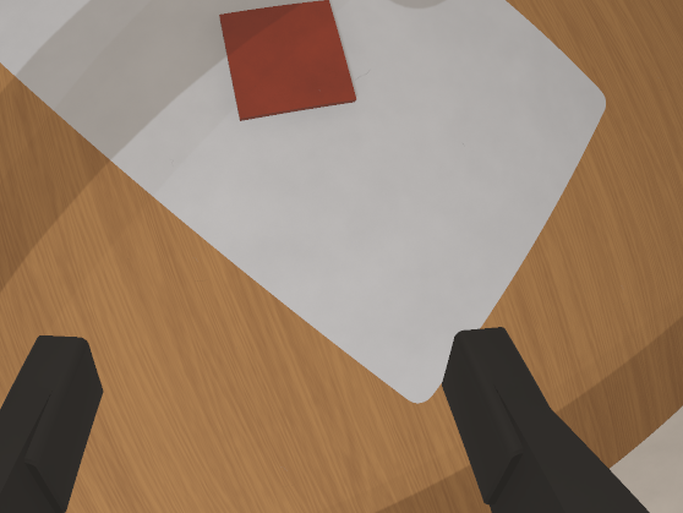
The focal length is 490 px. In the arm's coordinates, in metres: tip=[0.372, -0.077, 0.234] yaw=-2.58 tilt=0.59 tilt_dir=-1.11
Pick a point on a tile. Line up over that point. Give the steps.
Tile: at (285, 59)
Spot straight below the gripper: (246, 302)
Gap right in the picture ≈ 0.031 m
Gap up in the picture ≈ 0.179 m
Picture right, in the arm's axes = (cos(yaw), sin(yaw)) = (cos(-2.58), sin(-2.58)) = (-0.846, -0.533)
Picture up, in the arm's axes = (-sin(yaw), cos(yaw)) = (0.533, -0.846)
Move = gap right * picture right + gap up * picture up = 0.031 * (-0.846, -0.533) + 0.179 * (0.533, -0.846) = (0.069, -0.168) m
Goal = tip + move = (0.372, -0.077) + (0.069, -0.168) = (0.441, -0.245) m
Distance to move = sqrt(0.069^2 + (-0.168)^2) = 0.182 m
Lined up before moving (within 0.02 m)? 0.182 >= 0.02, so no
